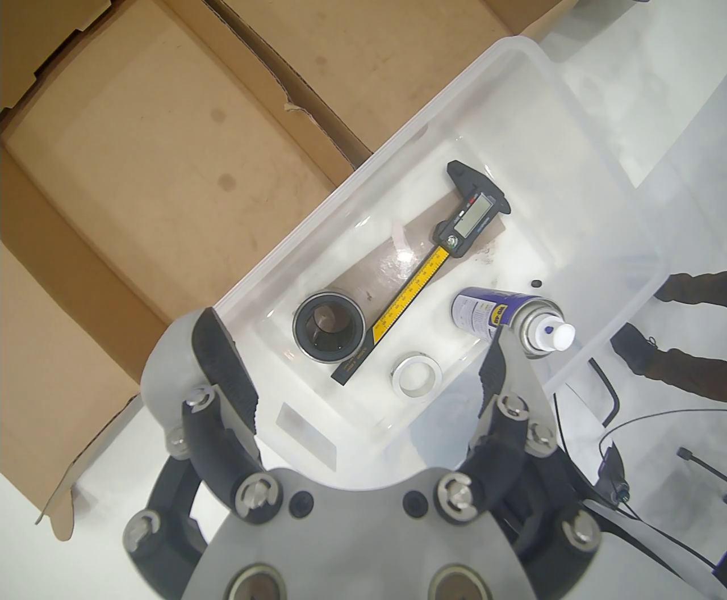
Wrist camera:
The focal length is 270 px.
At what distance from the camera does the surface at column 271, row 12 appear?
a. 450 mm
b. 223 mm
b
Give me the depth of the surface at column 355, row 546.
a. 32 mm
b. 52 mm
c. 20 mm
b
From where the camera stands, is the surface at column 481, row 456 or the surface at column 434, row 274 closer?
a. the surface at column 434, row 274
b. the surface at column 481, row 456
b
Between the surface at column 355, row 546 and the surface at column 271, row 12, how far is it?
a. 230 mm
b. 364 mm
b
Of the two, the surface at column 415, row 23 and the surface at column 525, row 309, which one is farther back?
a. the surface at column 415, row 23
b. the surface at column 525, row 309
a
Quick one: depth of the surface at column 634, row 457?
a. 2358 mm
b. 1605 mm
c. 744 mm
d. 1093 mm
d
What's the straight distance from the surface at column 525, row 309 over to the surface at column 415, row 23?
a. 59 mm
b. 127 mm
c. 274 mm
c
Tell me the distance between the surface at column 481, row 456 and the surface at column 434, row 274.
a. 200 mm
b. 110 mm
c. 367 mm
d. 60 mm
a
